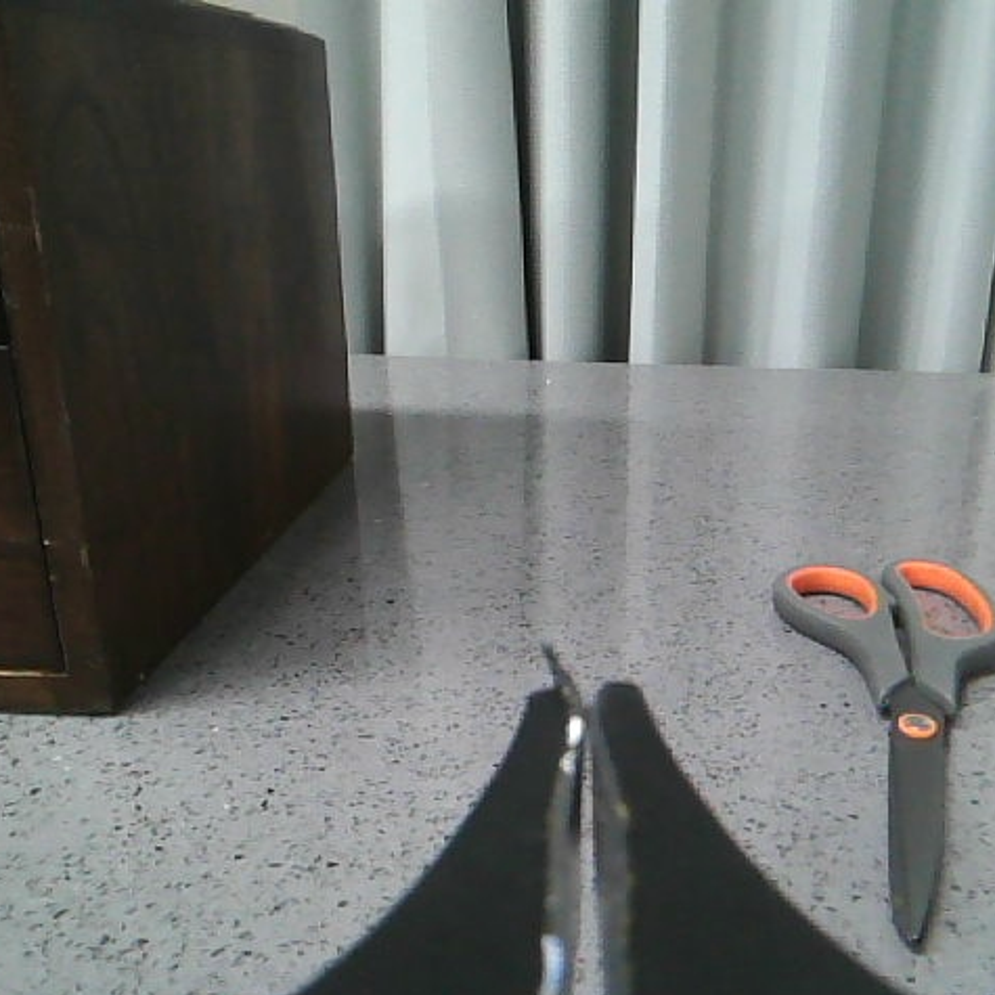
Q: In the left-right direction, how far is the scissors seen at (903, 702) from the fingers (centimetres)? Round it.
A: Right by 10cm
Q: tcp to the scissors seen at (903, 702) along the approach axis, how far
(in centimetres) Round it.
A: Approximately 17cm
